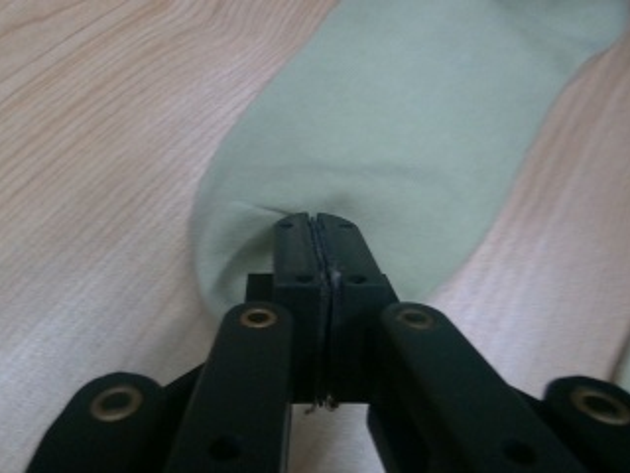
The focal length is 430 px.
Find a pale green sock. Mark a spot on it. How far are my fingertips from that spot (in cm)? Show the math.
Where the fingertips would meet: pixel (308, 265), depth ≈ 11.4 cm
Pale green sock: pixel (380, 138), depth ≈ 13.1 cm
Forward = object depth - fingertip depth = 13.1 - 11.4 = 1.7 cm
Right of the fingertips ≈ 2.4 cm
Down from the fingertips ≈ -3.8 cm
Distance = sqrt(forward^2 + right^2 + down^2) = sqrt(1.7^2 + 2.4^2 + (-3.8)^2) = 4.8 cm
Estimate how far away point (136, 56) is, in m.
0.136
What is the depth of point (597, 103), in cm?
14.1
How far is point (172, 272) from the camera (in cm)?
11.2
